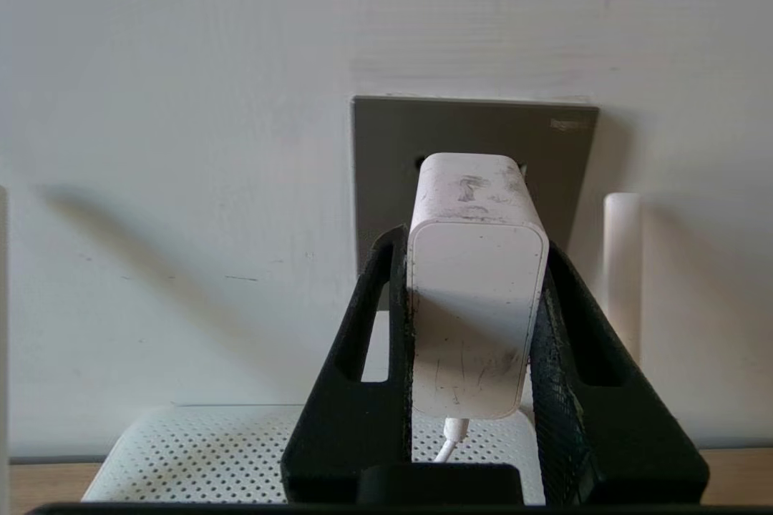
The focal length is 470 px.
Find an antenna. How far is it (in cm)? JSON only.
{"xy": [621, 272], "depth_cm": 19.2}
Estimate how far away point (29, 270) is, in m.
0.198
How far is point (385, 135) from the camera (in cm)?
16.5
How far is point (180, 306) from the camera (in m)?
0.209
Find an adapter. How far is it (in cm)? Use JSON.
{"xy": [475, 285], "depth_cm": 10.1}
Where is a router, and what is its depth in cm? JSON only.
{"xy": [202, 458], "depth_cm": 22.1}
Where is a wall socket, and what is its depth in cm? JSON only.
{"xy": [396, 142], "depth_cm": 16.6}
